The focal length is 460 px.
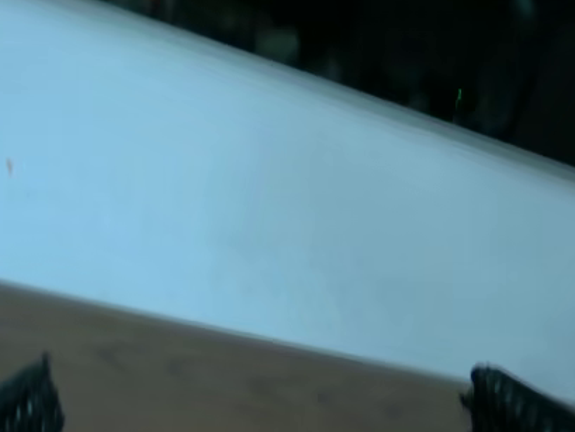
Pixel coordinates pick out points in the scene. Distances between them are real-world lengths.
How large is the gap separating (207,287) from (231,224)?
0.102 m

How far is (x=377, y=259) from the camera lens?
667mm

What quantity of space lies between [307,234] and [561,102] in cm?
54.0

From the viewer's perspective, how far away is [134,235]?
610 mm

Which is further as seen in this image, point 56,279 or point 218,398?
point 56,279

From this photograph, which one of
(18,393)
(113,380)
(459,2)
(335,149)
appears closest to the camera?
(18,393)

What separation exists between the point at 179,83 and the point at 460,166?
0.387 m

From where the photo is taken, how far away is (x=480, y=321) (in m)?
0.732

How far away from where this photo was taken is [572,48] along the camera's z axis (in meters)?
0.796

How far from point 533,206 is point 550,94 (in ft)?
0.866

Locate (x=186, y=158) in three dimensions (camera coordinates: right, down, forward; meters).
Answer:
(-0.130, -0.074, 0.585)

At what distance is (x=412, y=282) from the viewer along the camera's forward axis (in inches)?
27.06

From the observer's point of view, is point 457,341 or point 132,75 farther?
point 457,341

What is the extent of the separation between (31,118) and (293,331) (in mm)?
456

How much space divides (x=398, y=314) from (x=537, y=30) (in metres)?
0.528

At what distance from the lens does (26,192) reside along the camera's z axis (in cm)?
57.3

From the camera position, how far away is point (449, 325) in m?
0.726

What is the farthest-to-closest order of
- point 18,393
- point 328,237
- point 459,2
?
point 459,2 → point 328,237 → point 18,393

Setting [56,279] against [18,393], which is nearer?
[18,393]

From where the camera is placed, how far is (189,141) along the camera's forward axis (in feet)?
1.895

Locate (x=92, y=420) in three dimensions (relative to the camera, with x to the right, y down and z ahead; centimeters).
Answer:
(-20.4, 21.3, 46.2)

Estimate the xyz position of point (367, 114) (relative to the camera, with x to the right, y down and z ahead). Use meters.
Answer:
(0.102, -0.130, 0.595)

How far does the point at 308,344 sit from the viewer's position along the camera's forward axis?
702mm
